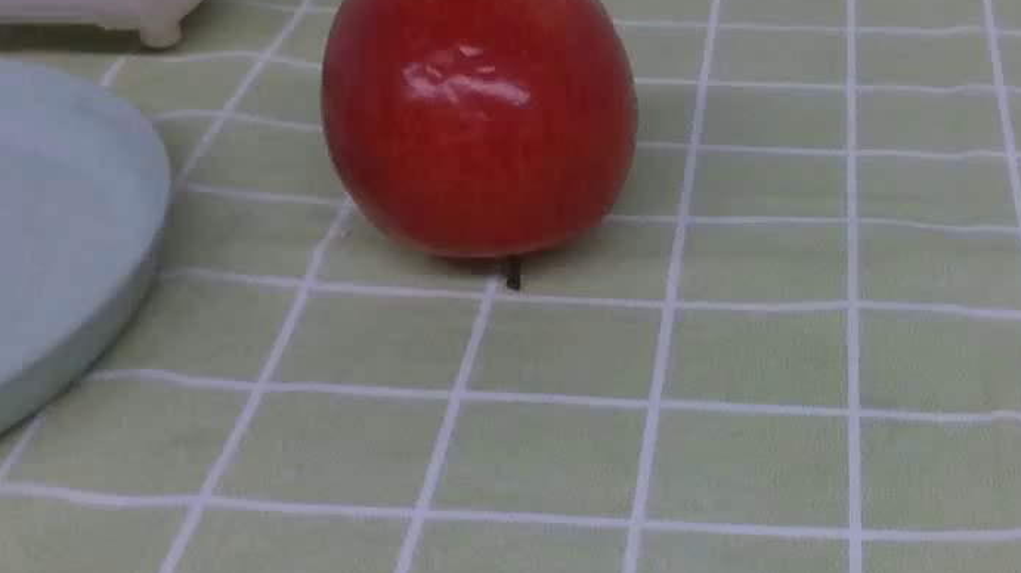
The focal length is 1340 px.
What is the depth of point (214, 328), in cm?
34.3
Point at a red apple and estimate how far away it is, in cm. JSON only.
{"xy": [477, 67], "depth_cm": 31.0}
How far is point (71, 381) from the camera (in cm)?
32.4
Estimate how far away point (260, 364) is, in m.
0.333
